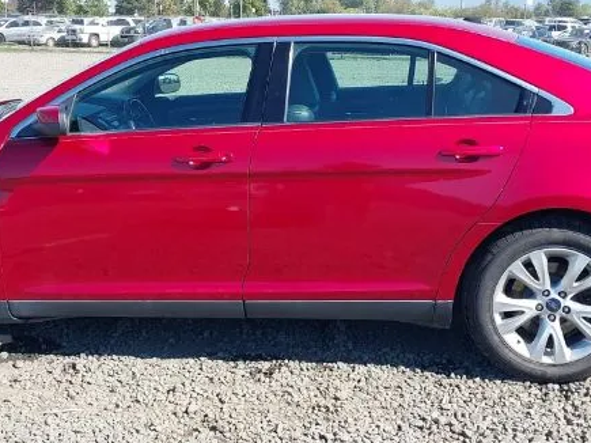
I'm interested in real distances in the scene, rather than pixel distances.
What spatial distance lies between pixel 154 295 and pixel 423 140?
1469mm

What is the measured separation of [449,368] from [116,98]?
2.11 metres

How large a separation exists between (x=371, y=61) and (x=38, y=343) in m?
2.29

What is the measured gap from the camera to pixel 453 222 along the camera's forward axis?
4172mm

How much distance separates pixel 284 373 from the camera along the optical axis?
14.8 ft

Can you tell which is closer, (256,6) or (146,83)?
(146,83)

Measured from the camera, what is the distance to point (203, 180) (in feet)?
13.9

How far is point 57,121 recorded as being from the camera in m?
4.28

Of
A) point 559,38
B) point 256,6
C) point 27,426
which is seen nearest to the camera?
point 27,426

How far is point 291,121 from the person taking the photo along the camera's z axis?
4311mm

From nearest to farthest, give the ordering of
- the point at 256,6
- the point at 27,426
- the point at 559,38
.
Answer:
the point at 27,426 → the point at 559,38 → the point at 256,6

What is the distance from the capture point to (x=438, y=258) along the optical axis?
4232 mm

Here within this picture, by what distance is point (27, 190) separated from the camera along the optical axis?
4374 millimetres

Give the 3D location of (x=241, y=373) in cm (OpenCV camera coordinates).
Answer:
(-26, 73, 452)

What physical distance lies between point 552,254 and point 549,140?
52 centimetres

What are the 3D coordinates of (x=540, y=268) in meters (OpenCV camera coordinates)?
(1.11, 0.21, 4.21)

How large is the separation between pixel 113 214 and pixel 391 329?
5.50 ft

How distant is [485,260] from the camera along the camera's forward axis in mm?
4217

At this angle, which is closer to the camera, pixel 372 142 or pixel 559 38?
pixel 372 142

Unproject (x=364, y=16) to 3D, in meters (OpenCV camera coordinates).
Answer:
(0.36, -1.05, 4.67)

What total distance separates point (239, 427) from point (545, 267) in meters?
1.54

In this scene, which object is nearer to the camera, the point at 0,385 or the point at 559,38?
the point at 0,385

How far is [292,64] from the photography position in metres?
4.39
